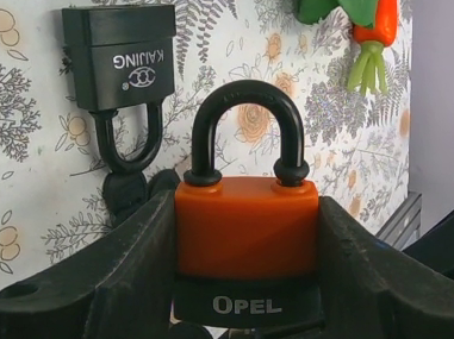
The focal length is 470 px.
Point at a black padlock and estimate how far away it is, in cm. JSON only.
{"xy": [119, 45], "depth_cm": 21.7}
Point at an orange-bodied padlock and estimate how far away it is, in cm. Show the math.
Pixel: (246, 227)
Endpoints: (246, 80), (246, 327)
Size in pixels = 327 - 80 = 247 px
True size: about 7.1 cm
Depth = focal length * true size / size in pixels = 470 * 7.1 / 247 = 13.5 cm
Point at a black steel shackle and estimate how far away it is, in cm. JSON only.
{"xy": [291, 168], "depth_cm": 13.1}
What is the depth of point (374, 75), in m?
0.474
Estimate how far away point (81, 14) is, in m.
0.203
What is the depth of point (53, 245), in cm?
23.2
